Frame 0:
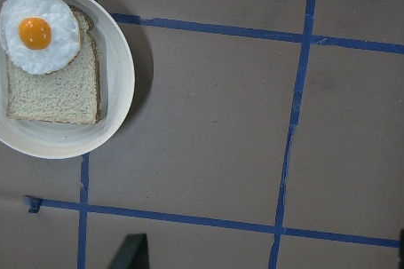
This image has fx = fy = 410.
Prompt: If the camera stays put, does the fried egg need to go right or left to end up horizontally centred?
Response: Right.

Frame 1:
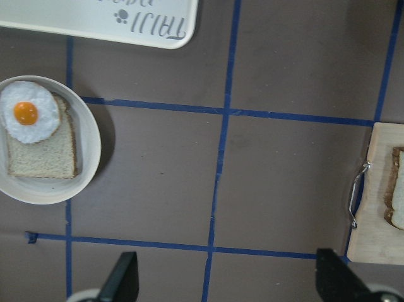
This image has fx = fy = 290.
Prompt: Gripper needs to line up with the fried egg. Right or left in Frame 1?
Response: Left.

